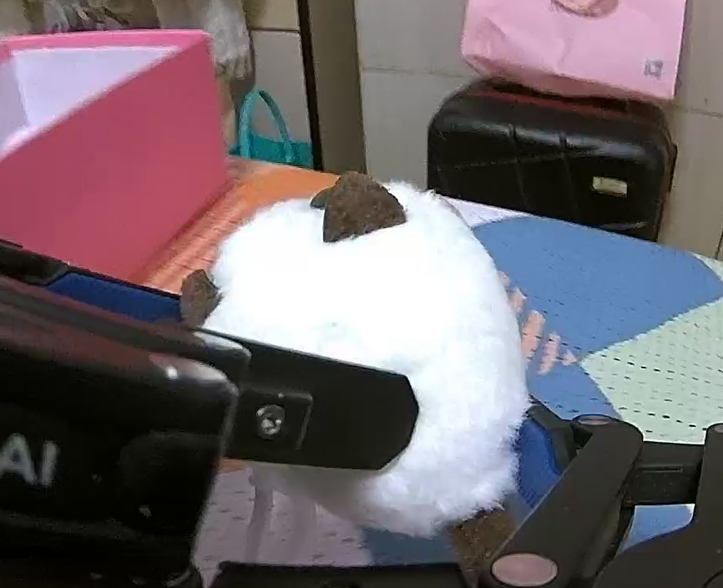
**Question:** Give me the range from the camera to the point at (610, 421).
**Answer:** 10.6 centimetres

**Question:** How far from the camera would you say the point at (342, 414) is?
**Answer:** 9.5 centimetres

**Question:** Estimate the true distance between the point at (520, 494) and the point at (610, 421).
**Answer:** 2.5 centimetres

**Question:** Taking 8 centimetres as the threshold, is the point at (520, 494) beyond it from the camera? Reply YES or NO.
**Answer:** YES

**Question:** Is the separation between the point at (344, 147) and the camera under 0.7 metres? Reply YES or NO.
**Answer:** NO

